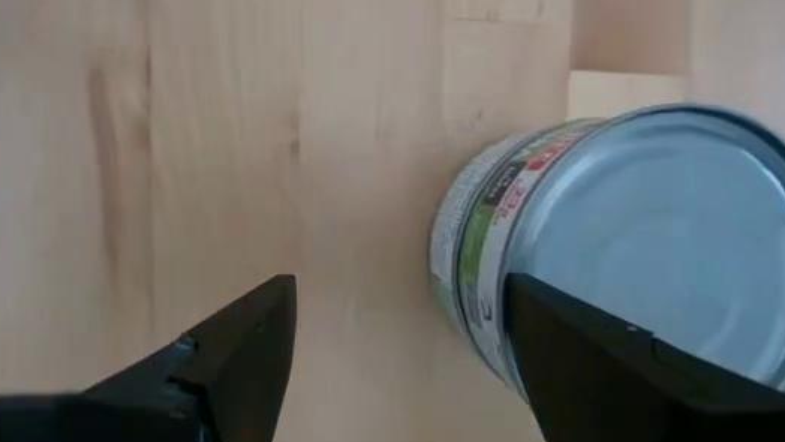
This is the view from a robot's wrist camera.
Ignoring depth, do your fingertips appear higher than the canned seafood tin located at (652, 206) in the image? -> no
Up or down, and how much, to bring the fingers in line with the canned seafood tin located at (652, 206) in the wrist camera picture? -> 2 cm up
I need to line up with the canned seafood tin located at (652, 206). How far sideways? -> 6 cm to the right
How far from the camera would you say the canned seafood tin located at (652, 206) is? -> 11 cm
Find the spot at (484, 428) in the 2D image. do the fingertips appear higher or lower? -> higher
